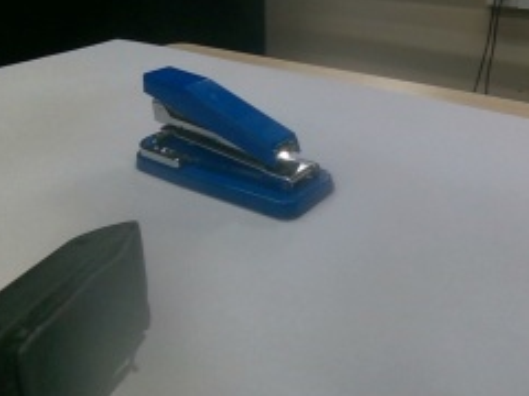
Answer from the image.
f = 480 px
**Question:** check: width of the stapler near (223,152) < 11 cm? (Y/N)
**Answer:** Y

**Question:** I want to know how far the stapler near (223,152) is from the camera.
**Answer:** about 28.7 cm

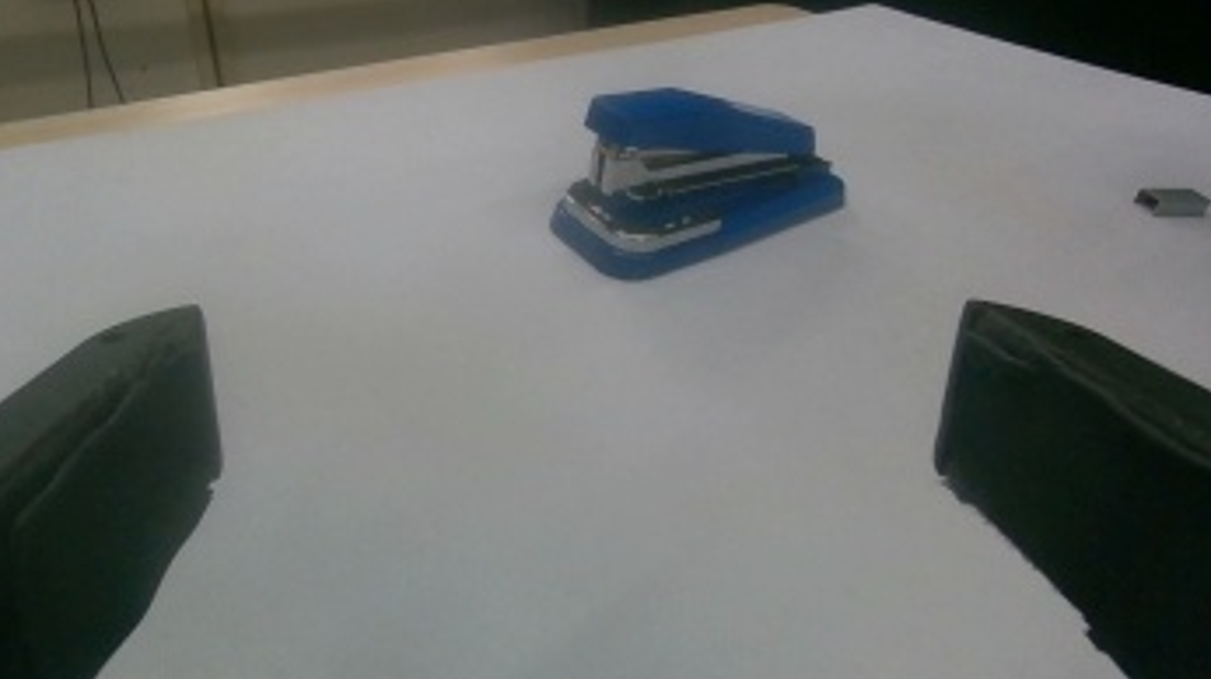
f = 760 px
**Question:** I want to know how far the stapler near (708,173) is from the camera.
**Answer:** about 31.2 cm

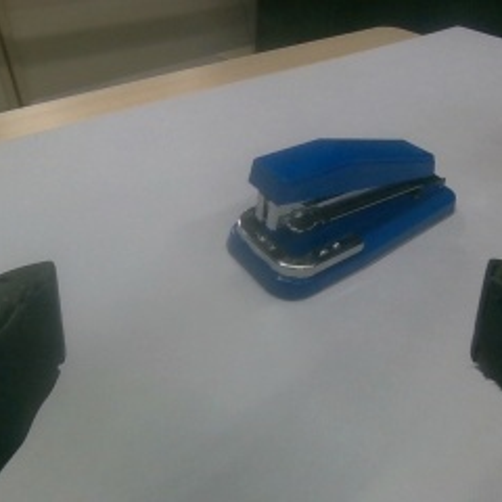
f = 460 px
**Question:** I want to know how far the stapler near (354,195) is from the camera.
**Answer:** about 23.3 cm

